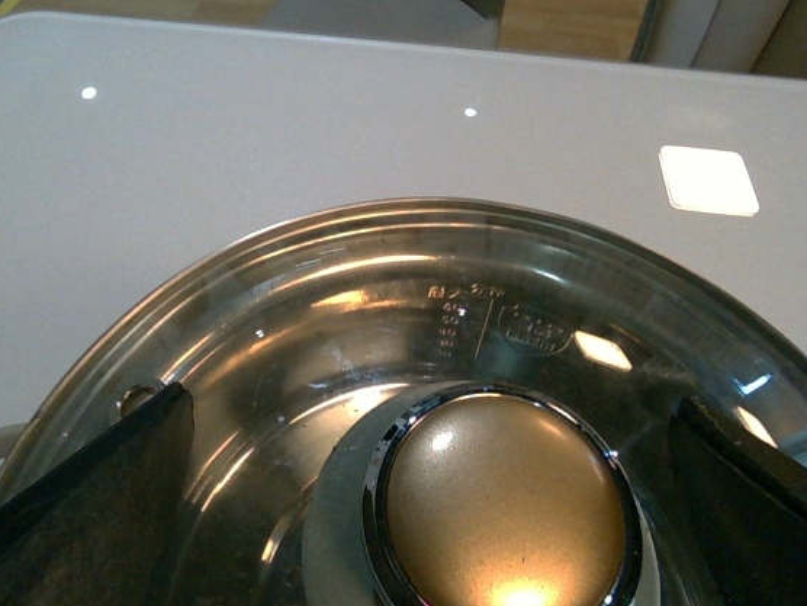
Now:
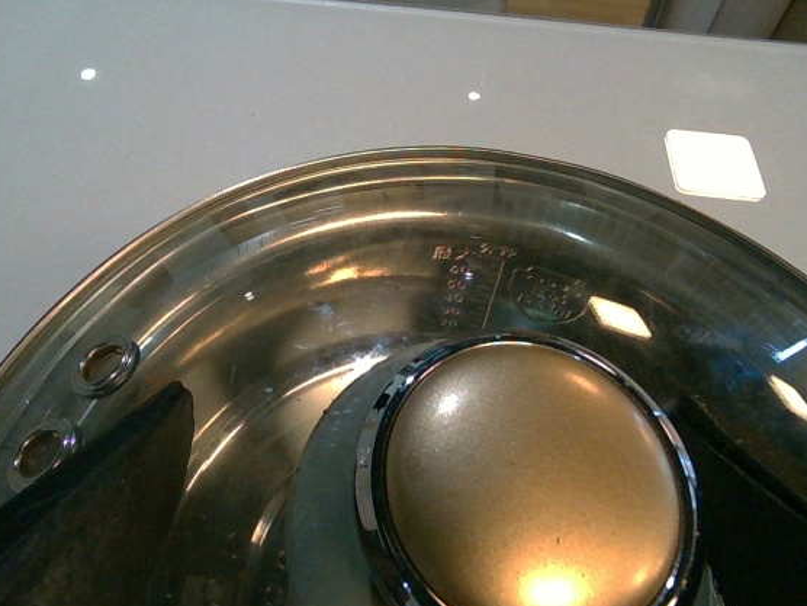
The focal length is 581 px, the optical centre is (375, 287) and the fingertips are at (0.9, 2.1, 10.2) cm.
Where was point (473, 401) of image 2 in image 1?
[457, 446]
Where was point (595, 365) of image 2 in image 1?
[560, 415]
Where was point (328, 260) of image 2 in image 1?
[332, 300]
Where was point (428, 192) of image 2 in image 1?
[424, 237]
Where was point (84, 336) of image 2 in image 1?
[115, 375]
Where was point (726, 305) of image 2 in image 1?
[696, 344]
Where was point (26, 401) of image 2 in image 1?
[65, 435]
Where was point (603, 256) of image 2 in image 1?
[583, 297]
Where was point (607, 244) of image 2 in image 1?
[588, 287]
